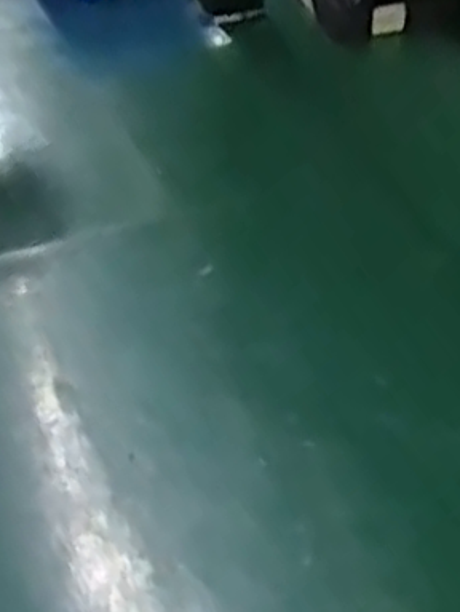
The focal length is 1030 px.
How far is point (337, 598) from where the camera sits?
398 mm

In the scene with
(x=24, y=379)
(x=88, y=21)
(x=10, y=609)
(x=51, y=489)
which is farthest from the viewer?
(x=88, y=21)

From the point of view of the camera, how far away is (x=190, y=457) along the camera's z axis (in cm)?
46.7

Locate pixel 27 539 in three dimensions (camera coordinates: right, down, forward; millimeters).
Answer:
(-83, 96, 420)

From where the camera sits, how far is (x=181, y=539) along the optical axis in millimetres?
424

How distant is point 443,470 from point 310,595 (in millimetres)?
84

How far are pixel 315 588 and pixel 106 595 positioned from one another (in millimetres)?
82

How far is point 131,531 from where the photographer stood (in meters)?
0.426

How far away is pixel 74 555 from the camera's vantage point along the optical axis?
413mm

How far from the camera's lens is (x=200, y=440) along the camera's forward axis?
0.474 m

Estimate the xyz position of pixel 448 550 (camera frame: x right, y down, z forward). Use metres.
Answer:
(0.087, 0.098, 0.410)

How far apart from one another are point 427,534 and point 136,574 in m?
0.119

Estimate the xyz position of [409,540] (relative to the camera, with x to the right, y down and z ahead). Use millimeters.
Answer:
(73, 95, 414)

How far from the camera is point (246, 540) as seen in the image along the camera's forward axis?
1.387 ft

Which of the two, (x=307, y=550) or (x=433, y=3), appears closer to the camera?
(x=307, y=550)

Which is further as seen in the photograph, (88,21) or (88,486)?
(88,21)

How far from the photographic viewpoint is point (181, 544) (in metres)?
0.421

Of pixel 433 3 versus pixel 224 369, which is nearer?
pixel 224 369

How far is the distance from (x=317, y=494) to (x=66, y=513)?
107 mm

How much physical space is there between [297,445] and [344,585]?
77 millimetres

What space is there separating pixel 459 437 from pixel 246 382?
10.5cm

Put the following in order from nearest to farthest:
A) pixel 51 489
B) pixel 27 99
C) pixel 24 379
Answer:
pixel 51 489, pixel 24 379, pixel 27 99

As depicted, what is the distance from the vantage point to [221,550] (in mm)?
419
